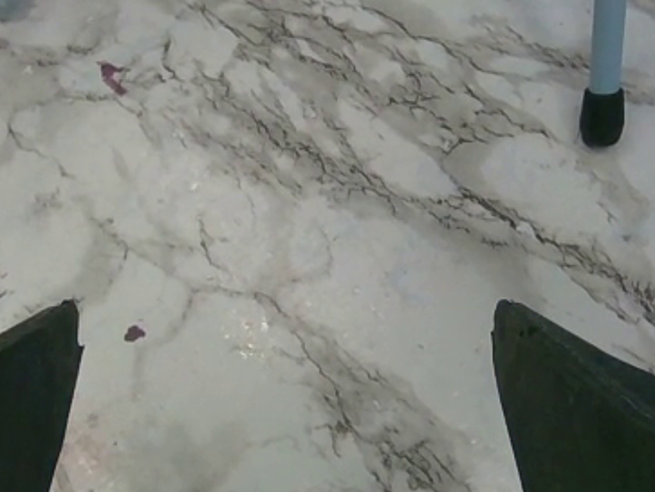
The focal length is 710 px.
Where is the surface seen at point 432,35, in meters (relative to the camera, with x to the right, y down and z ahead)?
(0.056, -0.112, 0.375)

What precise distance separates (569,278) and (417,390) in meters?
0.085

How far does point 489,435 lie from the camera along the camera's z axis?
29.7 cm

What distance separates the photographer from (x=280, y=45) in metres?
0.380

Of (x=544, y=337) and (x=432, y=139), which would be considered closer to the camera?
(x=544, y=337)

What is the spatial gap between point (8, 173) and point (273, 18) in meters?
0.164

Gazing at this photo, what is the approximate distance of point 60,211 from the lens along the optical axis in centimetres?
35.3

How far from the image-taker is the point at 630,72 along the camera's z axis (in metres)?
0.356

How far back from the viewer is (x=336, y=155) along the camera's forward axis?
0.352 metres

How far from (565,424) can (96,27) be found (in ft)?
1.199

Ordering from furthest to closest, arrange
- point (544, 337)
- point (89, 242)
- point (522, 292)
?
point (89, 242)
point (522, 292)
point (544, 337)

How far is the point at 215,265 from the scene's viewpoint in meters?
0.336

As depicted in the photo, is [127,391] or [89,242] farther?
[89,242]

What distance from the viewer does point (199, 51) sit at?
383 millimetres

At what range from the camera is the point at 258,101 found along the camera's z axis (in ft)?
1.207

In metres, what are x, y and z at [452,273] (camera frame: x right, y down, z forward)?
(0.057, 0.012, 0.325)

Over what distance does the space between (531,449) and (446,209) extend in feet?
0.719

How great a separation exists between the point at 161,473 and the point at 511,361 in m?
0.211

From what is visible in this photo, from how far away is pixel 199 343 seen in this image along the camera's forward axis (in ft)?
1.057

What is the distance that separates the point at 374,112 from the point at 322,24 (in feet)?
0.210

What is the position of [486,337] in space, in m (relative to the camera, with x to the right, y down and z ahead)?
(0.069, 0.040, 0.313)

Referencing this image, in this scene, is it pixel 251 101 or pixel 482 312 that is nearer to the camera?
pixel 482 312

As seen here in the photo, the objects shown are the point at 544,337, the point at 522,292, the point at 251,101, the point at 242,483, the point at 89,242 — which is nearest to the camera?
the point at 544,337
